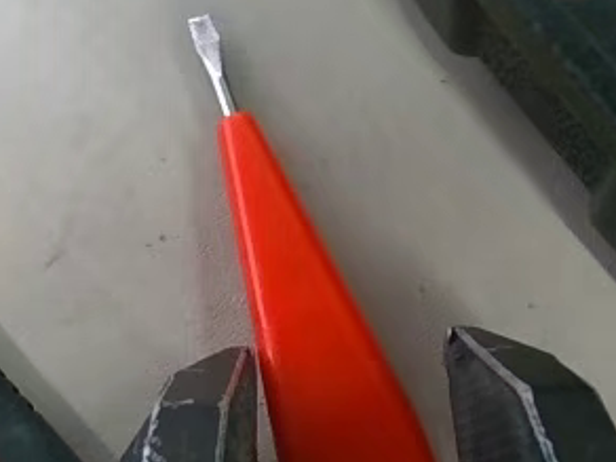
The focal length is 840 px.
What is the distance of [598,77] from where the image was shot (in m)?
0.095

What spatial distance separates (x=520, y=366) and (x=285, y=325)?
28mm

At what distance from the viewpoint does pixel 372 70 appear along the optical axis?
0.417 feet

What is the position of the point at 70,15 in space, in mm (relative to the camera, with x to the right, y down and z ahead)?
(-37, -33, 132)

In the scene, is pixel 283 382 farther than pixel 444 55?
No

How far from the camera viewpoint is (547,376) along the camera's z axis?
3.61 inches

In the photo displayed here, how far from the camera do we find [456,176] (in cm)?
12.0

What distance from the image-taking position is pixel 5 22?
0.434 feet

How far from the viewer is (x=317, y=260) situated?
0.340ft

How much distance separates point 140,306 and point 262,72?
40 mm

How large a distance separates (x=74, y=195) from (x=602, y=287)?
0.074m

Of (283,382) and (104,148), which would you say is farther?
(104,148)

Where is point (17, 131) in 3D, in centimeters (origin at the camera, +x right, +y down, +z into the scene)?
(-4.3, -1.5, 12.4)

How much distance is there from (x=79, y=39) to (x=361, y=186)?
0.164 ft

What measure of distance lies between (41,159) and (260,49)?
0.119ft

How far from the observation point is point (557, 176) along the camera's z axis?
11.9 centimetres

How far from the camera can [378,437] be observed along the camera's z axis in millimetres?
90

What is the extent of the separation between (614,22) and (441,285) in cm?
4.0

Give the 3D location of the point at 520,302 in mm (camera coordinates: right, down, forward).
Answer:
(28, 10, 111)

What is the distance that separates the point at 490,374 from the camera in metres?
0.097
